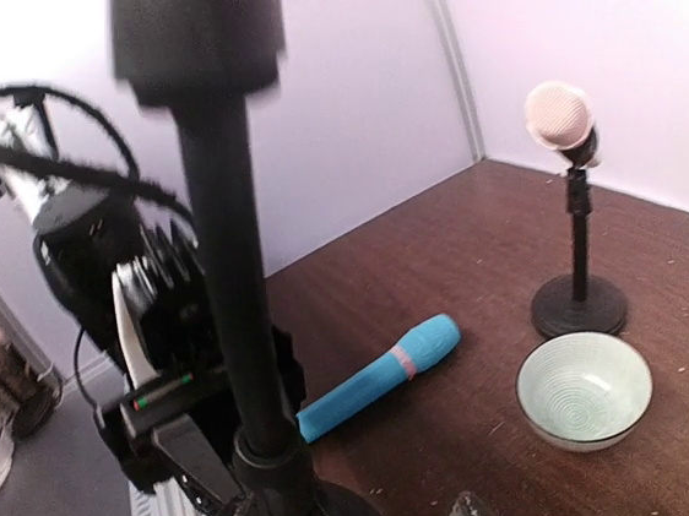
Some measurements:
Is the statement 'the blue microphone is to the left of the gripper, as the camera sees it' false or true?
False
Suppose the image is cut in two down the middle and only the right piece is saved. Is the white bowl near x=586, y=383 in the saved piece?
Yes
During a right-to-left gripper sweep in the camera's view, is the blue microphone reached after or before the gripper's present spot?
Before
